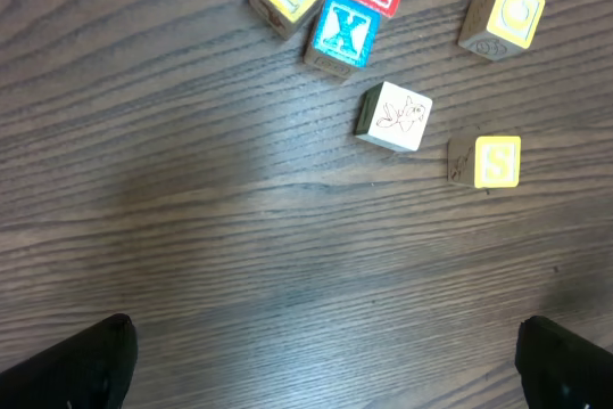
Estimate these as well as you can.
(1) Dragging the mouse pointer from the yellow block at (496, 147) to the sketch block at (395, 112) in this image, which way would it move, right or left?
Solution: Left
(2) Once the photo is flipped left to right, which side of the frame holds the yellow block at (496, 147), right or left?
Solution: Left
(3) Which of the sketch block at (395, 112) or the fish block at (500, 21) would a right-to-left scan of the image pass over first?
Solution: The fish block
